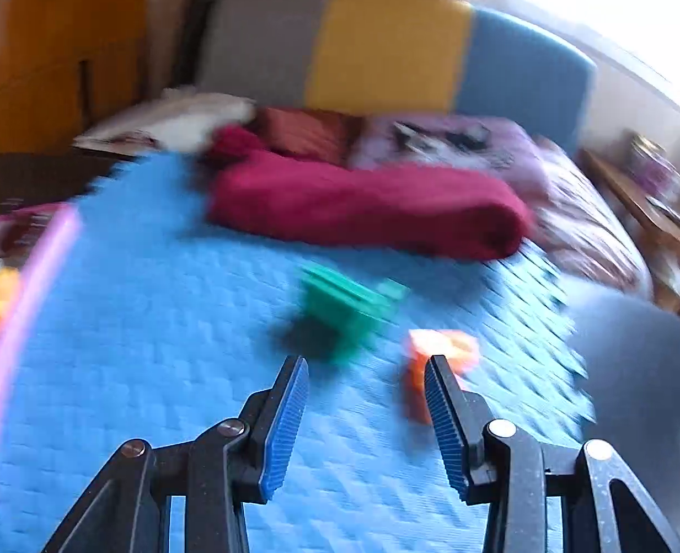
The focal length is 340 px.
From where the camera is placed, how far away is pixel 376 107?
0.786 m

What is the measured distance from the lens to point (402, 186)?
31.5cm

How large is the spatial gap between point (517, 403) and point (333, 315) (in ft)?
0.482

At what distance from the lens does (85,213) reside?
0.974 feet

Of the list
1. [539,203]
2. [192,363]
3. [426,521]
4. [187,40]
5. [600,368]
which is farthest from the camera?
[187,40]

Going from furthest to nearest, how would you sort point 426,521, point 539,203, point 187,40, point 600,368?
point 187,40, point 539,203, point 600,368, point 426,521

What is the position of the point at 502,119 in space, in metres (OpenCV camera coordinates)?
(0.407, -0.402, 0.724)

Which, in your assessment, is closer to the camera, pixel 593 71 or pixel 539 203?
pixel 539 203

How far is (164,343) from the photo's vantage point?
0.207 meters

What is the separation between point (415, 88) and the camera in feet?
2.424

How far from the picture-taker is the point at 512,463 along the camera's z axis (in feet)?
0.201

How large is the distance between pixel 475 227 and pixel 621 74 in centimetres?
119.8

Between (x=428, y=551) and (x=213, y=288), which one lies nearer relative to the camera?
(x=428, y=551)

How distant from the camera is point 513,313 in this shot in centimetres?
27.5

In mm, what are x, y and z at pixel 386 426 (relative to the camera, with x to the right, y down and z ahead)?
(27, 91, 188)

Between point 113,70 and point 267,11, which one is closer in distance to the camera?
point 267,11

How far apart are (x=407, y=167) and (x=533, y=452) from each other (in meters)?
0.351

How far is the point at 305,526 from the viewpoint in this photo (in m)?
0.139

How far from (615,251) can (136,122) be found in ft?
3.052

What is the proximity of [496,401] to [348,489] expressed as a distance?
119 mm

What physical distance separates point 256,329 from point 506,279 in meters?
0.240

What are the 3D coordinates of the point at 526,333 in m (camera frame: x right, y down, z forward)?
(0.160, 0.050, 0.259)

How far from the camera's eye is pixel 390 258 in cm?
30.4
